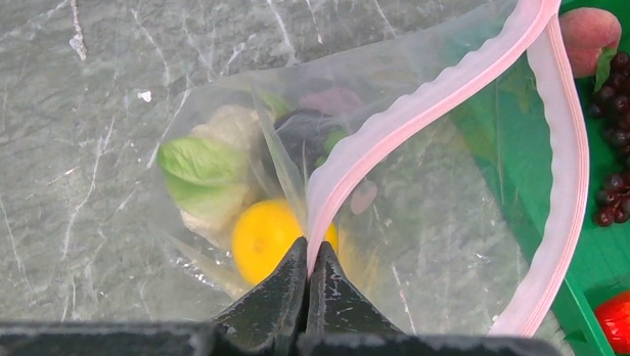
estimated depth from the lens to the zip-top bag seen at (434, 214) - 44 cm.
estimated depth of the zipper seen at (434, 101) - 13 cm.
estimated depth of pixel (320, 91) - 45 cm.
